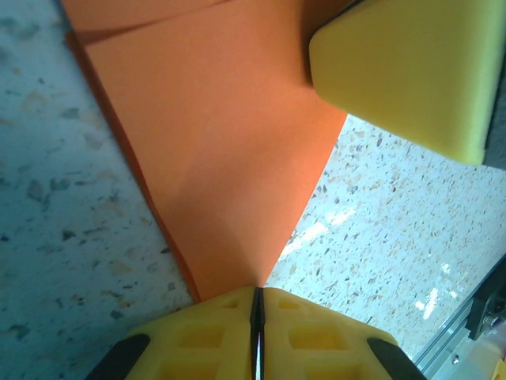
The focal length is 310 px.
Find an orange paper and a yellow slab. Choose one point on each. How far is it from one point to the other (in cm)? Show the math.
Orange paper: at (229, 132), depth ≈ 6.8 cm
Yellow slab: at (412, 66), depth ≈ 5.5 cm
Offset across the image ≈ 3.5 cm
Depth offset = 6.8 - 5.5 = 1.3 cm
Distance = √(offset across the image² + depth offset²) = √(3.5² + 1.3²) = 3.7 cm
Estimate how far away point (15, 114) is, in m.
0.046
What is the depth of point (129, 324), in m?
0.071
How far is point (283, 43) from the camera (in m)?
0.069
